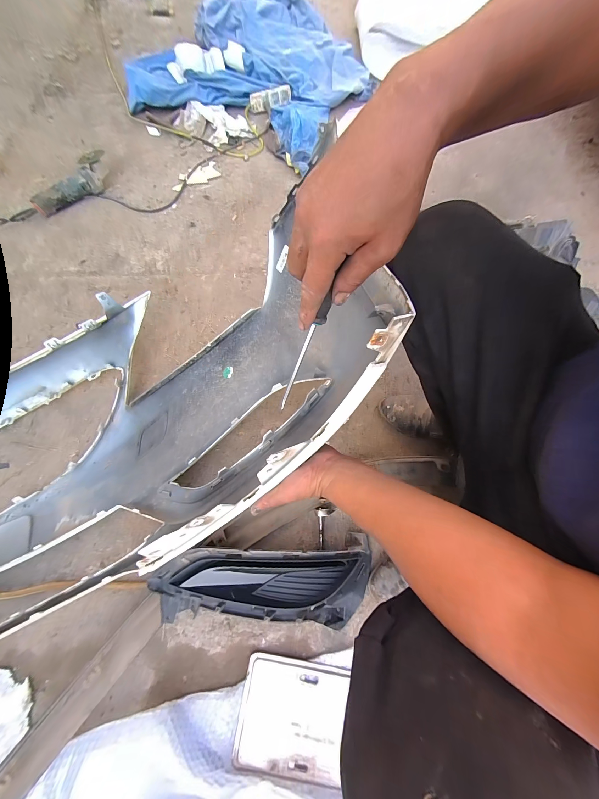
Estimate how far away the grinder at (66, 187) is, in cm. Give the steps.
Opposite edges: (34, 208), (104, 151)
Actual span ≈ 31.2 cm
Span in the image = √((104 − 34)² + (208 − 151)²) = 90 px
Focal length ≈ 260 px
Depth = focal length × actual span / span in the image = 260 × 31.2 / 90 = 90.1 cm
